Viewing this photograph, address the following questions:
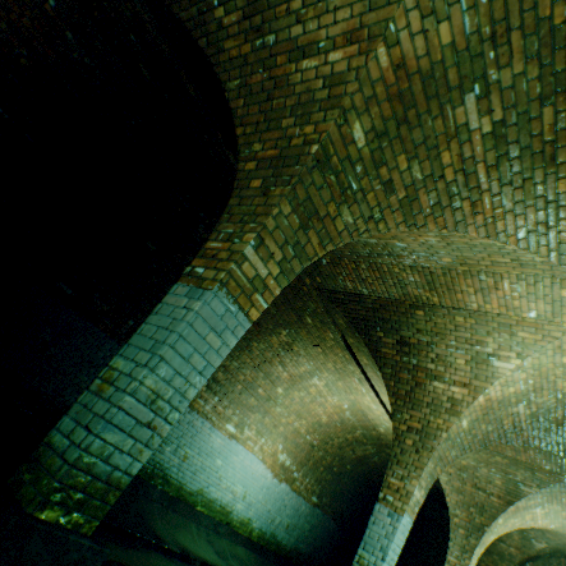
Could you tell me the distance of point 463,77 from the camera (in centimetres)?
309

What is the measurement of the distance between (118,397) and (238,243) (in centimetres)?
133

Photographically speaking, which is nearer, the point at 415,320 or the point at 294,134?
the point at 294,134

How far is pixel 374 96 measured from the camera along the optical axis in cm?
314

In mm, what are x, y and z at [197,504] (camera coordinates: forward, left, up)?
(9461, 1914, -5088)

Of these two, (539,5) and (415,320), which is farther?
(415,320)

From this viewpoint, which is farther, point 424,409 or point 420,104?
point 424,409

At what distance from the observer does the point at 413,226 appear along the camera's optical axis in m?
3.88

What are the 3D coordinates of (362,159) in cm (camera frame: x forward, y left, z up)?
(338, -67, 102)

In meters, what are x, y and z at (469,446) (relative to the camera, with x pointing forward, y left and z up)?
(6.59, -3.20, -2.80)

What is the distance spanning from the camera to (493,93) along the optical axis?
3.14 m

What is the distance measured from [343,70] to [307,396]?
29.6 ft

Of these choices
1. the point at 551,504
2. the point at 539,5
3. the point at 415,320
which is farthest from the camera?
the point at 551,504

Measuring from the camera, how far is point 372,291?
6535mm

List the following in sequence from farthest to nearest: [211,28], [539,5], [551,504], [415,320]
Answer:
1. [551,504]
2. [415,320]
3. [211,28]
4. [539,5]

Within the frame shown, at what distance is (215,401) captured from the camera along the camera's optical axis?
9475mm

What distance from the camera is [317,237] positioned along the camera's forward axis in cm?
349

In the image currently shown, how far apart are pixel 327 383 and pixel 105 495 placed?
837 centimetres

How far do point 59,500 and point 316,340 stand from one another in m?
6.90

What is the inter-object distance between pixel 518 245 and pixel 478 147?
4.15ft

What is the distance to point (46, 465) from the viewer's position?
2454mm

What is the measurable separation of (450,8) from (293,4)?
1296 mm

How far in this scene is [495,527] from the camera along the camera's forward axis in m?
9.11
